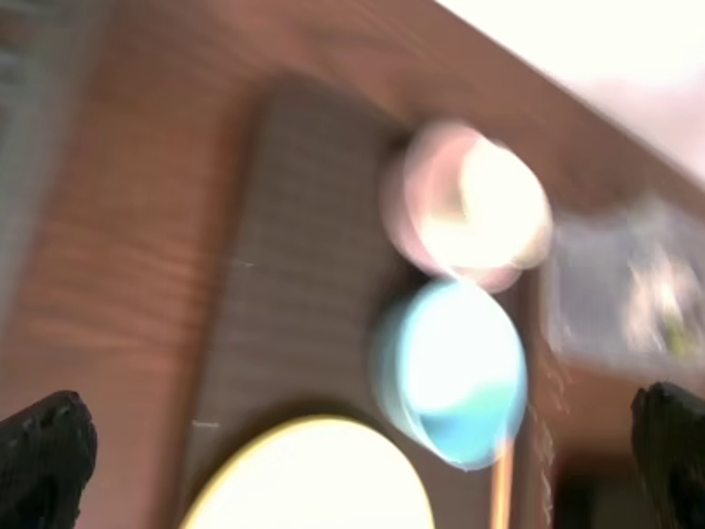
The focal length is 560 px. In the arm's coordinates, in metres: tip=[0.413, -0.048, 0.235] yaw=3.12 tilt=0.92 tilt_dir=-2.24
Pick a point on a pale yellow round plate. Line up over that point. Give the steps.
Pale yellow round plate: pixel (307, 488)
Spot straight below the gripper: (49, 369)
Offset right in the image ≈ 0.151 m
Offset up in the image ≈ -0.072 m
Image right, in the arm's axes = (cos(yaw), sin(yaw)) = (cos(3.12), sin(3.12)) = (-1.000, 0.022)
Image up, in the arm's axes = (-sin(yaw), cos(yaw)) = (-0.022, -1.000)
Move = offset right × image right + offset up × image up = 0.151 × (-1.000, 0.022) + (-0.072) × (-0.022, -1.000) = (-0.149, 0.075) m
New position = tip + move = (0.413, -0.048) + (-0.149, 0.075) = (0.264, 0.027) m
Distance to move = √((-0.149)² + 0.075²) = 0.167 m
Lined up before the move (within 0.02 m)? 0.167 ≥ 0.02, so no
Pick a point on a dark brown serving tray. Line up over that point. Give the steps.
Dark brown serving tray: pixel (300, 255)
Spot straight below the gripper: (49, 369)
Offset right in the image ≈ 0.141 m
Offset up in the image ≈ 0.072 m
Image right, in the arm's axes = (cos(yaw), sin(yaw)) = (cos(3.12), sin(3.12)) = (-1.000, 0.022)
Image up, in the arm's axes = (-sin(yaw), cos(yaw)) = (-0.022, -1.000)
Move = offset right × image right + offset up × image up = 0.141 × (-1.000, 0.022) + 0.072 × (-0.022, -1.000) = (-0.143, -0.069) m
New position = tip + move = (0.413, -0.048) + (-0.143, -0.069) = (0.270, -0.117) m
Distance to move = √((-0.143)² + (-0.069)²) = 0.159 m
Lined up before the move (within 0.02 m)? 0.159 ≥ 0.02, so no
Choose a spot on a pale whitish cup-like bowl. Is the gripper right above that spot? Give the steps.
Pale whitish cup-like bowl: pixel (472, 207)
Spot straight below the gripper: (49, 369)
Offset right in the image ≈ 0.219 m
Offset up in the image ≈ 0.103 m
Image right, in the arm's axes = (cos(yaw), sin(yaw)) = (cos(3.12), sin(3.12)) = (-1.000, 0.022)
Image up, in the arm's axes = (-sin(yaw), cos(yaw)) = (-0.022, -1.000)
Move = offset right × image right + offset up × image up = 0.219 × (-1.000, 0.022) + 0.103 × (-0.022, -1.000) = (-0.221, -0.098) m
New position = tip + move = (0.413, -0.048) + (-0.221, -0.098) = (0.192, -0.146) m
Distance to move = √((-0.221)² + (-0.098)²) = 0.242 m
Lined up (within 0.02 m)? 0.242 ≥ 0.02, so no
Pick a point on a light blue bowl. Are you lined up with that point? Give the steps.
Light blue bowl: pixel (452, 365)
Spot straight below the gripper: (49, 369)
Offset right in the image ≈ 0.274 m
Offset up in the image ≈ 0.002 m
Image right, in the arm's axes = (cos(yaw), sin(yaw)) = (cos(3.12), sin(3.12)) = (-1.000, 0.022)
Image up, in the arm's axes = (-sin(yaw), cos(yaw)) = (-0.022, -1.000)
Move = offset right × image right + offset up × image up = 0.274 × (-1.000, 0.022) + 0.002 × (-0.022, -1.000) = (-0.274, 0.004) m
New position = tip + move = (0.413, -0.048) + (-0.274, 0.004) = (0.139, -0.044) m
Distance to move = √((-0.274)² + 0.004²) = 0.274 m
Lined up (within 0.02 m)? 0.274 ≥ 0.02, so no
